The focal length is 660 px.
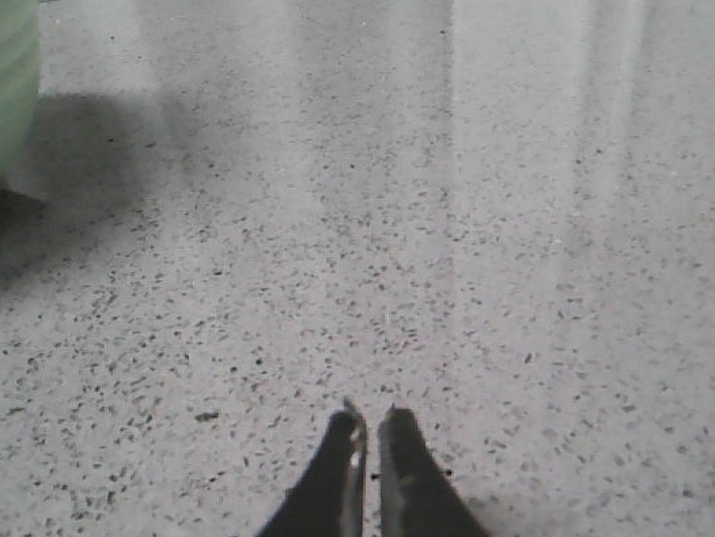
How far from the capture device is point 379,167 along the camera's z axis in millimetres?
283

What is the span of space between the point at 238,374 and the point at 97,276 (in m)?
0.08

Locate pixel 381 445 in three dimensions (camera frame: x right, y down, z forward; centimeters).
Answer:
(0.4, 2.7, 10.1)

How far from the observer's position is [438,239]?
0.23m

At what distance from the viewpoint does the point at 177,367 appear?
19.3 centimetres

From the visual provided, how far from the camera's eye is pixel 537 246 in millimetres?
226

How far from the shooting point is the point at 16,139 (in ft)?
0.83

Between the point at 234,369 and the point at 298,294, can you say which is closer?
the point at 234,369

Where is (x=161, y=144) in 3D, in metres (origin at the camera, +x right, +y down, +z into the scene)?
(-0.093, -0.059, 0.320)

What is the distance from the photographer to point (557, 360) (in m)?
0.18

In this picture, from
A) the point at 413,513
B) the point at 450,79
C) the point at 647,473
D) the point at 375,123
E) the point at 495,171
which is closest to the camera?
the point at 413,513

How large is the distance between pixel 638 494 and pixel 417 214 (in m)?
0.13

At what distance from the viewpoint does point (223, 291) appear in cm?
22.1

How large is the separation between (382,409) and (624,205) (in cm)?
12.9

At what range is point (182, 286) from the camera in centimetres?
22.5

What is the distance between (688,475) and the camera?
149mm

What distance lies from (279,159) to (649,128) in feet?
0.53

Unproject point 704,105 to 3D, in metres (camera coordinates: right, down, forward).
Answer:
(0.158, -0.074, 0.304)

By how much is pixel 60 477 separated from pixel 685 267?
19.0cm

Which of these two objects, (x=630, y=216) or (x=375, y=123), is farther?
(x=375, y=123)

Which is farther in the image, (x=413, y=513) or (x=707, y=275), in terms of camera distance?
(x=707, y=275)

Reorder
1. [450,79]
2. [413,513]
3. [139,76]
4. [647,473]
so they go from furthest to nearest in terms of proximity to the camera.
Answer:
[139,76] > [450,79] > [647,473] > [413,513]

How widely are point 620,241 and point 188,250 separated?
15.1cm
